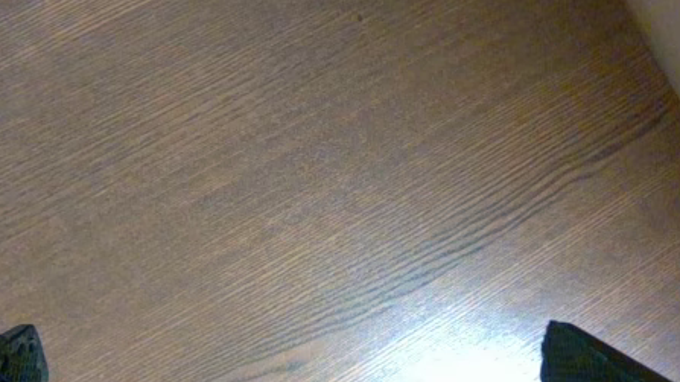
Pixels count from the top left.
Find the depth of the spot at pixel (347, 181).
Answer:
Maybe 36.2cm.
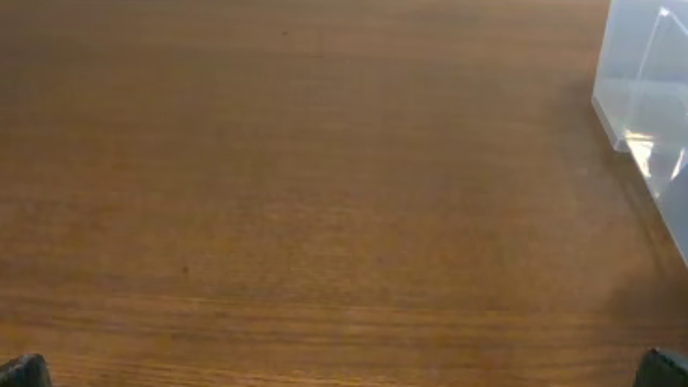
Find the depth of the spot at pixel (84, 369).
Answer:
Maybe 25.3cm.
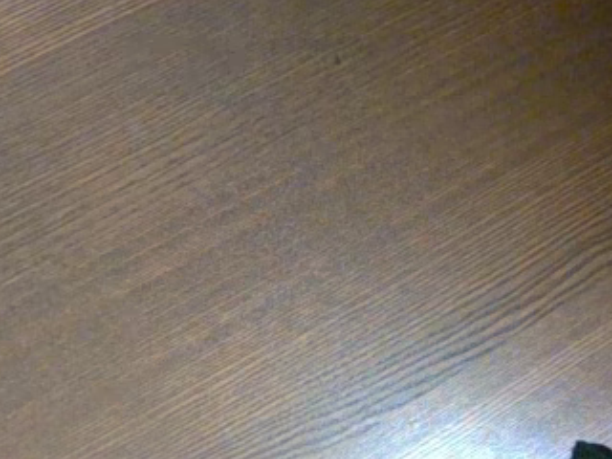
Find the depth of the spot at pixel (2, 140).
Answer:
Maybe 33.3cm.
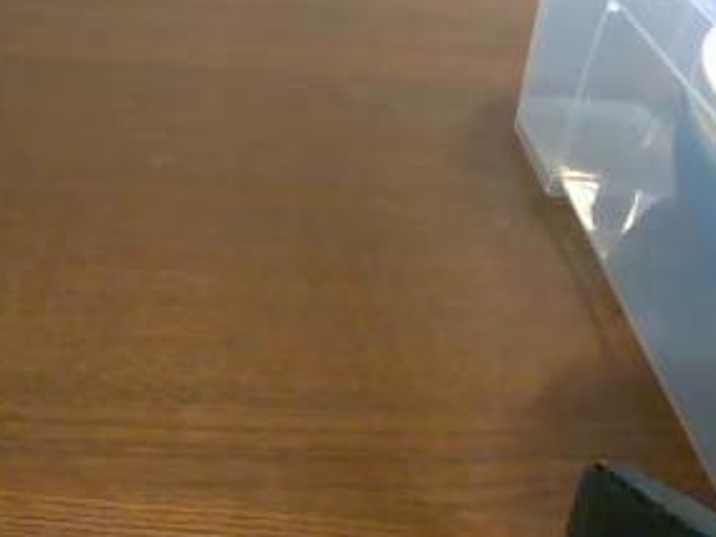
Find the depth of the spot at pixel (606, 386).
Answer:
Maybe 31.6cm.
